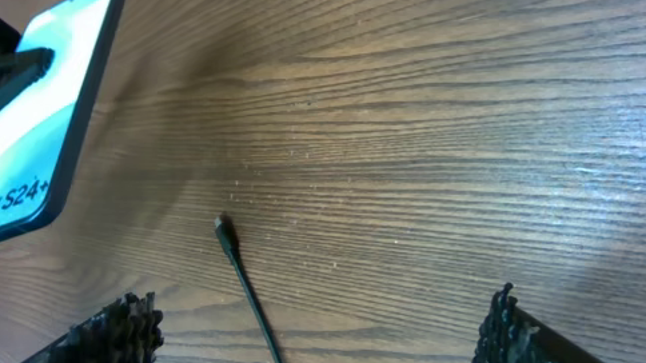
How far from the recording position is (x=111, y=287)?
1.319 feet

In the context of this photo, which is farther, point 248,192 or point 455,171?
point 248,192

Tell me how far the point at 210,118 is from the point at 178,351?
18.3 cm

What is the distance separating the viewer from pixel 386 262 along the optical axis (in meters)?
0.241

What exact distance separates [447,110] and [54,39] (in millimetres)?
210

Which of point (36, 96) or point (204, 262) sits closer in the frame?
point (36, 96)

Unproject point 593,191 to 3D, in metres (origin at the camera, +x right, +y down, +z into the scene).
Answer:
(0.117, 0.004, 0.186)

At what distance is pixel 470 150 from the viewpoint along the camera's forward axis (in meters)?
0.218

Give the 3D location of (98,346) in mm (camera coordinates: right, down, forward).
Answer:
(-37, 27, 72)

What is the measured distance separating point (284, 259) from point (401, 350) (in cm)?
9.2

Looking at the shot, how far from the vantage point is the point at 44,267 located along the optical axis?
1.597 ft

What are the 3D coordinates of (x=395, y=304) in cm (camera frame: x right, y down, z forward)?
(3.9, 6.6, 23.7)

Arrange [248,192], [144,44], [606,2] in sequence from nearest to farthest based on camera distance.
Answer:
[606,2], [248,192], [144,44]

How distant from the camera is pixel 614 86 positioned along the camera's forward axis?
0.184 m

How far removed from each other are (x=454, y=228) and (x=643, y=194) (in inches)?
3.19

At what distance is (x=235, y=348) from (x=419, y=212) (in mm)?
166

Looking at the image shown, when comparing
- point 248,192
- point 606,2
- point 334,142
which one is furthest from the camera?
point 248,192

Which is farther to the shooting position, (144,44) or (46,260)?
(46,260)

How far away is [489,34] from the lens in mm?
215

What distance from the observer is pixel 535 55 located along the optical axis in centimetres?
20.2

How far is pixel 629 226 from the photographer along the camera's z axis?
178mm

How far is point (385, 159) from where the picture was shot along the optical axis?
0.245 meters

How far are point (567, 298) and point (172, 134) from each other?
304mm
